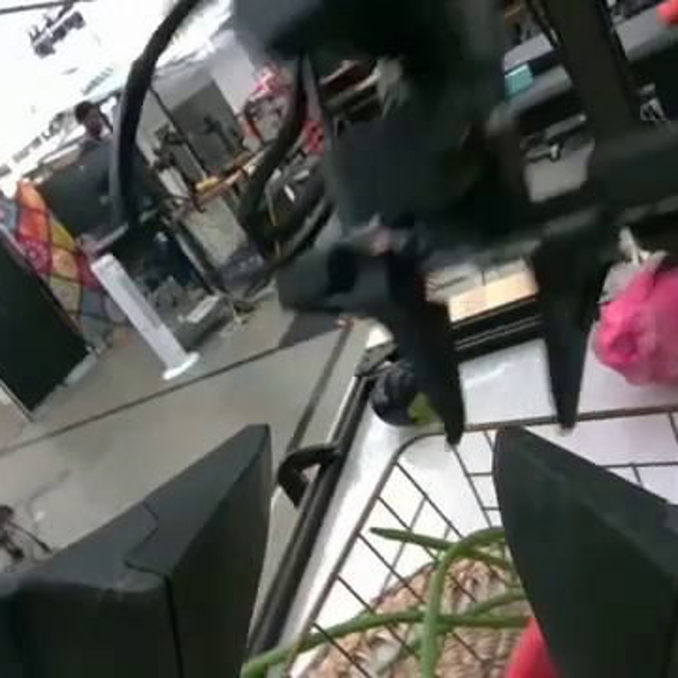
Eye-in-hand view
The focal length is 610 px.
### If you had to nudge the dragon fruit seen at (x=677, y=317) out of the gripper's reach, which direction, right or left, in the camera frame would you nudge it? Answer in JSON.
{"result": "right"}

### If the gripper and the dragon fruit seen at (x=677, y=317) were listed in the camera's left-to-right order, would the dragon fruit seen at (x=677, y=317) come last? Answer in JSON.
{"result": "yes"}

